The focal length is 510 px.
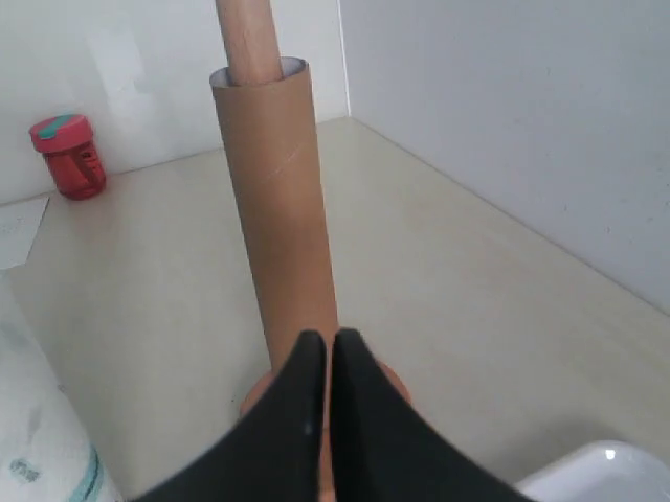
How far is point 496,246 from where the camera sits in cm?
57.0

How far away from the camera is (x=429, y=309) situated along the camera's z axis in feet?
1.614

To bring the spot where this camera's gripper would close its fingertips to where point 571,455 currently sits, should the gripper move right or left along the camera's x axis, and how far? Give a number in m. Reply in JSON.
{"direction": "right", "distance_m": 0.156}

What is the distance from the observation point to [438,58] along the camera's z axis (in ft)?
2.201

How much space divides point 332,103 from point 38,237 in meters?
0.553

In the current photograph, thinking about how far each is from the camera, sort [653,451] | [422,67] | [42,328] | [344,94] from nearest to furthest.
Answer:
[653,451], [42,328], [422,67], [344,94]

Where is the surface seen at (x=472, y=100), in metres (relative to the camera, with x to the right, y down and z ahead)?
(0.168, -0.156, 0.628)

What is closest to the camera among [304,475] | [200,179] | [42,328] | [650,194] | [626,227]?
[304,475]

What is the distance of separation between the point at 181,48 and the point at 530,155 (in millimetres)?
572

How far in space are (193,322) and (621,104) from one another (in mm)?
437

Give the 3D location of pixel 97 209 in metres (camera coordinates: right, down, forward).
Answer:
(-0.350, -0.030, 0.772)

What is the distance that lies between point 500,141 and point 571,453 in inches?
14.12

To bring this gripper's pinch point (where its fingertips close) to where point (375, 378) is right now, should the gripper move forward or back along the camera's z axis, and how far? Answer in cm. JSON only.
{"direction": "back", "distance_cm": 2.7}

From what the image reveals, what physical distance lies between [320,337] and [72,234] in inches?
27.37

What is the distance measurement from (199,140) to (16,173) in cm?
28.9

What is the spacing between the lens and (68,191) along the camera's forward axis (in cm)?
80.8

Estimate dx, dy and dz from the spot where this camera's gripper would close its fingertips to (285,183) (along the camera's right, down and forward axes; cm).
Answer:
(-2.4, -5.5, 14.0)

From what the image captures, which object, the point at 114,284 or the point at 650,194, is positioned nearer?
the point at 650,194

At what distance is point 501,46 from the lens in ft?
1.813

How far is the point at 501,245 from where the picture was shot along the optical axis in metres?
0.570

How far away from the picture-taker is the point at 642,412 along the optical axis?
1.211ft

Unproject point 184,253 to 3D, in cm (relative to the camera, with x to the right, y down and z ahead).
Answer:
(-18.3, 2.9, 63.5)

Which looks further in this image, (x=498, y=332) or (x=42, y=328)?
(x=42, y=328)

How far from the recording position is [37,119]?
805 millimetres

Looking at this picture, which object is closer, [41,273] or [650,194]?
[650,194]

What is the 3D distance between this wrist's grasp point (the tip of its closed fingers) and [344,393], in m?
0.031

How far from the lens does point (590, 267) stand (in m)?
0.518
